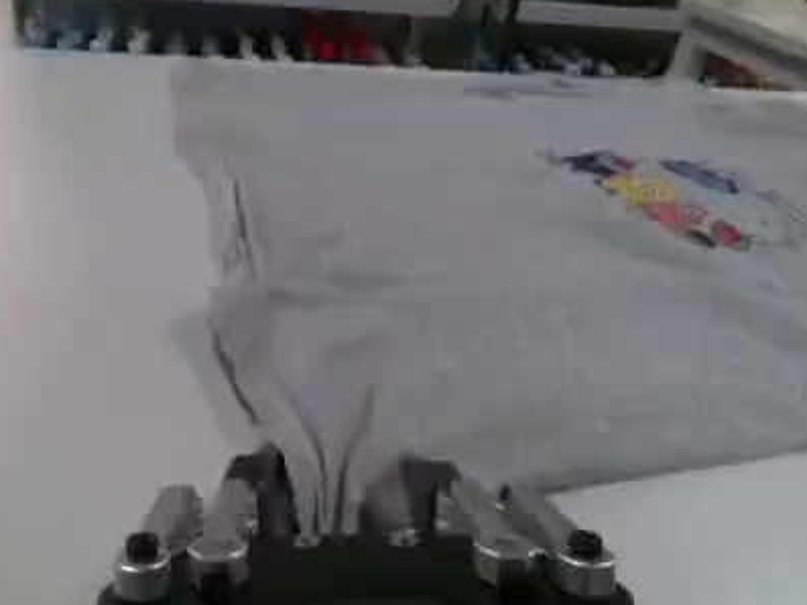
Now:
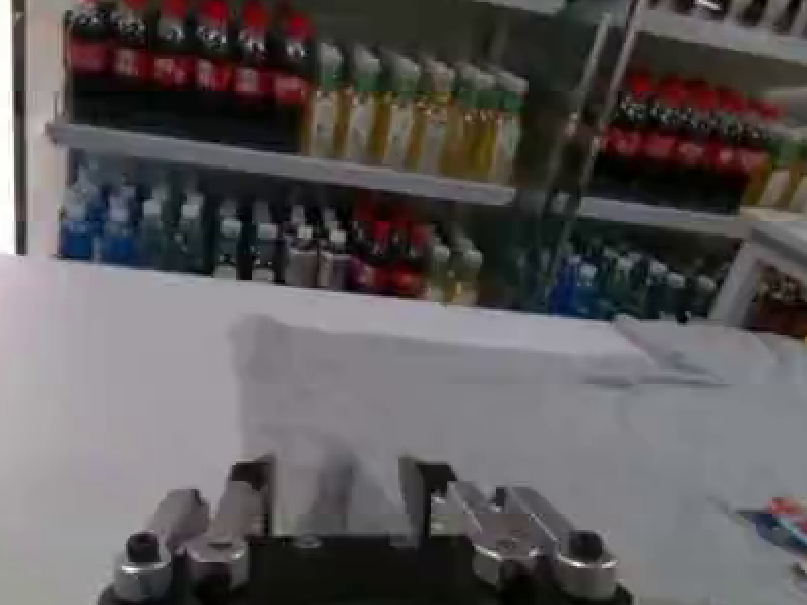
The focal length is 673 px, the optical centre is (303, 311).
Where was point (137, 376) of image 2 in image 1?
[42, 121]
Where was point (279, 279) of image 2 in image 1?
hidden
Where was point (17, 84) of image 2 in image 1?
out of view
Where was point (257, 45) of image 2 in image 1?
out of view
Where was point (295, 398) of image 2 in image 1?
[180, 131]
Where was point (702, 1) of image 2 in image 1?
out of view
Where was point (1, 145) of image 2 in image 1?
out of view
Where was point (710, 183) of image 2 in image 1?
out of view
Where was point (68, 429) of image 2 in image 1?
out of view
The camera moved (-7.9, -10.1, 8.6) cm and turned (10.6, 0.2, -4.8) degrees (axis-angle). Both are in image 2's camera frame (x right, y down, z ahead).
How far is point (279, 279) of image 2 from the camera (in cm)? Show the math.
Match in image 1: hidden, so can't triangulate
Depth ~ 137.3 cm
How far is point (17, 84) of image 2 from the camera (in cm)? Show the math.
Match in image 1: out of view, so can't triangulate
Depth ~ 106.3 cm
